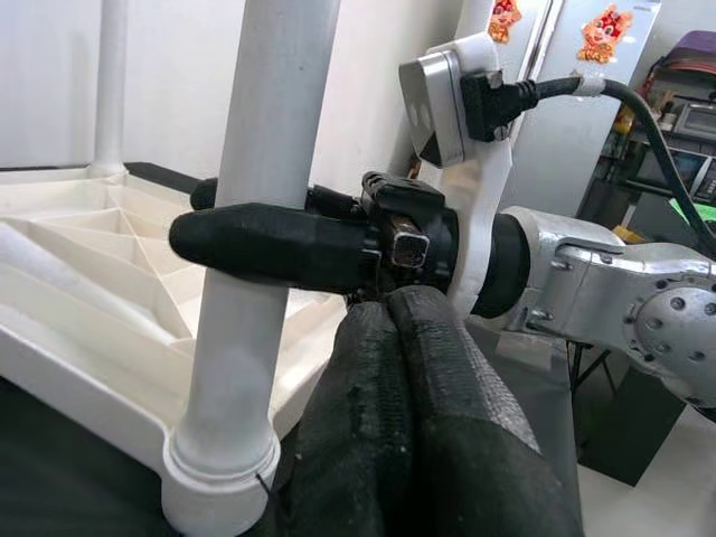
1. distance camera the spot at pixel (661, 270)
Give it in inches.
7.7 in
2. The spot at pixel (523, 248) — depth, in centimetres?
19.4 cm
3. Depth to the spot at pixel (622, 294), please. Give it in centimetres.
19.9 cm
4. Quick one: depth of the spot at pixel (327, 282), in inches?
6.0 in
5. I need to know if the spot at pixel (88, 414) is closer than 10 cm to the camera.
no
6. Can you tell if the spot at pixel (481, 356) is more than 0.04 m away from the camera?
yes
